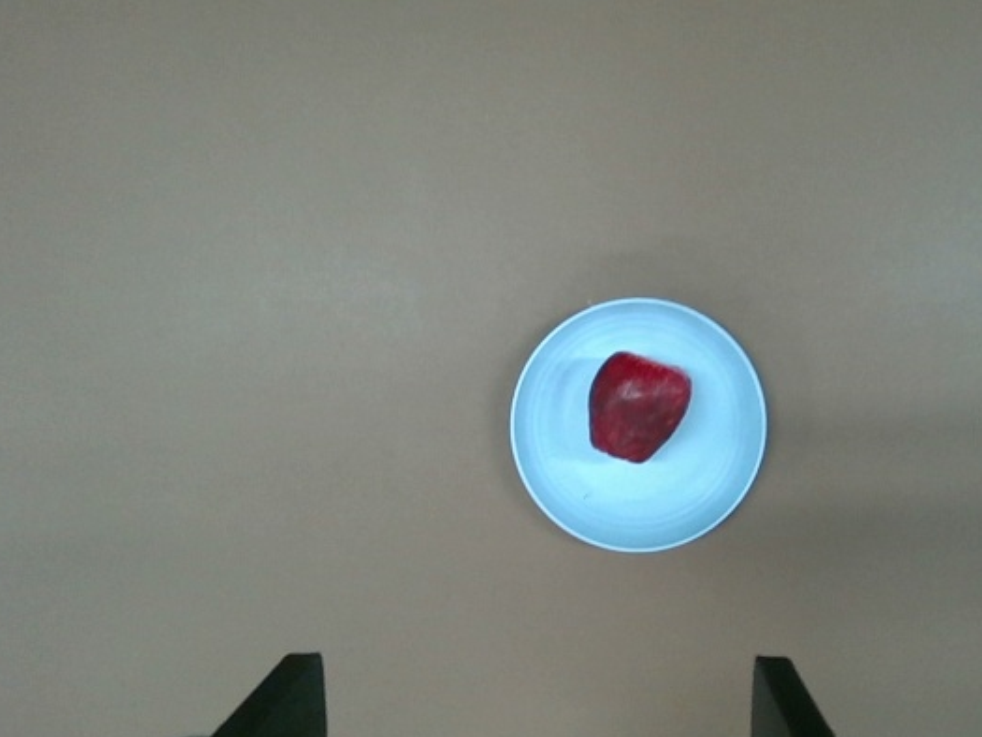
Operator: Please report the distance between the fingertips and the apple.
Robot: 365 mm
